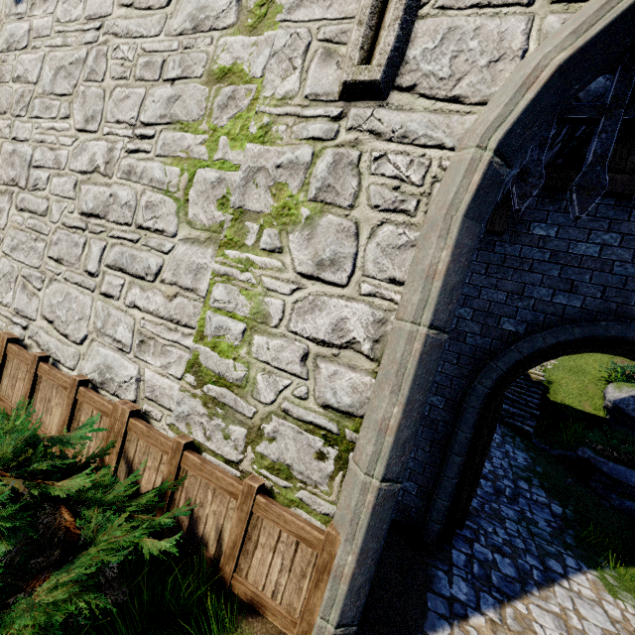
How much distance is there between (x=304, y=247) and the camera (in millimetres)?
3350

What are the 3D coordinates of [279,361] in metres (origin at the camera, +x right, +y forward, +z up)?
(-0.41, 3.37, -0.47)

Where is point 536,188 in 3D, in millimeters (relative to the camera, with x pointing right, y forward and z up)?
(2129, 3090, 1260)

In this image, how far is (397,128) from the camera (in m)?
3.05

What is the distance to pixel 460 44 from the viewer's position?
2.87m

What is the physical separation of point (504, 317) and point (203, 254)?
14.4 ft

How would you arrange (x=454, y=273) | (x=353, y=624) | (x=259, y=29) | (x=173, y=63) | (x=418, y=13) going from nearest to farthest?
(x=454, y=273) < (x=353, y=624) < (x=418, y=13) < (x=259, y=29) < (x=173, y=63)

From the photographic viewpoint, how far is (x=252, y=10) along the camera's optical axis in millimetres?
3881

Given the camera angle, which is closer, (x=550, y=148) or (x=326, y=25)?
(x=326, y=25)

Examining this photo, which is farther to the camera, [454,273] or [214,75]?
[214,75]

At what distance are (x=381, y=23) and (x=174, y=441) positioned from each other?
16.0ft

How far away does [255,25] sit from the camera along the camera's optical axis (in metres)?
3.85

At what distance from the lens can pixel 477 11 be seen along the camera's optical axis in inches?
112

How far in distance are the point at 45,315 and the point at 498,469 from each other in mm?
10372

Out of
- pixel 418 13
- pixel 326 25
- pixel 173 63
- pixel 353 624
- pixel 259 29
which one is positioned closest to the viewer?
pixel 353 624

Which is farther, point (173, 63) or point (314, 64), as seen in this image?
point (173, 63)

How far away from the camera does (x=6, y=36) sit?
6.25 m

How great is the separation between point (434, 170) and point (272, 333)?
223 cm

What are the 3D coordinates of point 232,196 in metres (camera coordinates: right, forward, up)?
(-1.01, 3.76, 1.43)

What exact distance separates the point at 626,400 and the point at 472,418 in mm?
11696

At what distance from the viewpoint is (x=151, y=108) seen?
14.7 ft

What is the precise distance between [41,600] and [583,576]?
7269mm

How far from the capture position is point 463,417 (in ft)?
15.4
